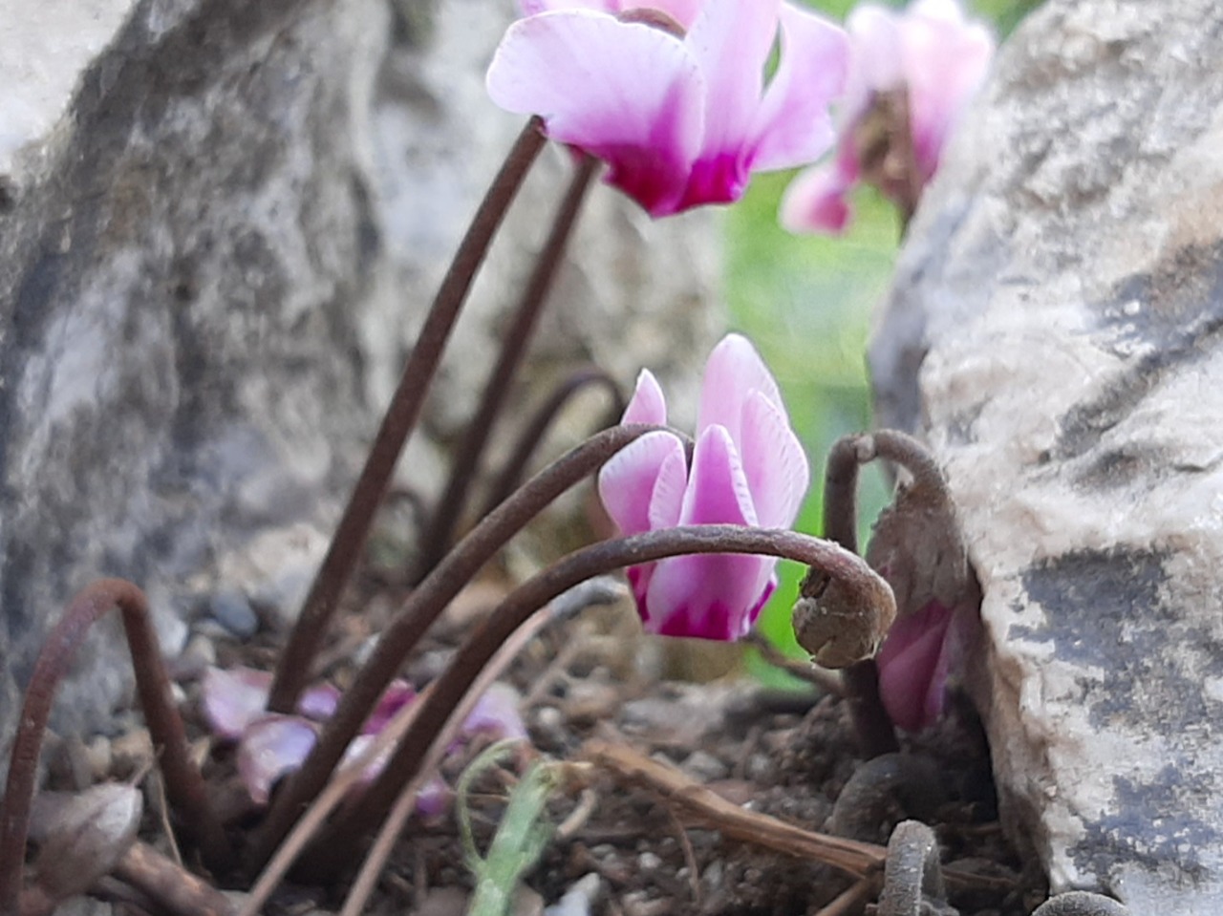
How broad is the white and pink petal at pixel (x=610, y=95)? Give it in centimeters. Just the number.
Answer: 0.9
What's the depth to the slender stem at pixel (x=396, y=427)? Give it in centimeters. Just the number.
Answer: 14.9
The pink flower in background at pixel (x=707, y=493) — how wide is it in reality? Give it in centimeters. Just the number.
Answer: 1.3
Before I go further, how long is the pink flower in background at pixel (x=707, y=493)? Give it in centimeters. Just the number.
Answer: 2.0
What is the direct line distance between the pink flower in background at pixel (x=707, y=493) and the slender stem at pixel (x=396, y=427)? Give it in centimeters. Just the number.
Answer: 2.7
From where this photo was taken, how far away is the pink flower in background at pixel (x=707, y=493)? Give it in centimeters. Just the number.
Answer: 13.3
